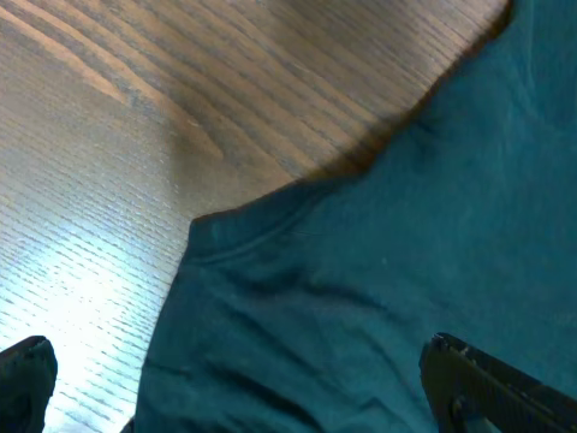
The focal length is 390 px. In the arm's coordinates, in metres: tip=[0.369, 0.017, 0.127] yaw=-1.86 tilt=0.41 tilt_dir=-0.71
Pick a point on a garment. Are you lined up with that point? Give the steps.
Garment: at (459, 244)
Where the gripper would land: (197, 254)
Gap right in the image: about 0.171 m
Gap up in the image: about 0.003 m
Image right, in the arm's axes = (cos(yaw), sin(yaw)) = (cos(-1.86), sin(-1.86)) = (-0.285, -0.958)
Image up, in the arm's axes = (-sin(yaw), cos(yaw)) = (0.958, -0.285)
Move = gap right * image right + gap up * image up = 0.171 * (-0.285, -0.958) + 0.003 * (0.958, -0.285) = (-0.046, -0.165) m
New position = tip + move = (0.369, 0.017) + (-0.046, -0.165) = (0.323, -0.148) m
Length of the move = sqrt((-0.046)^2 + (-0.165)^2) = 0.171 m
Lined up (within 0.02 m)? 0.171 >= 0.02, so no
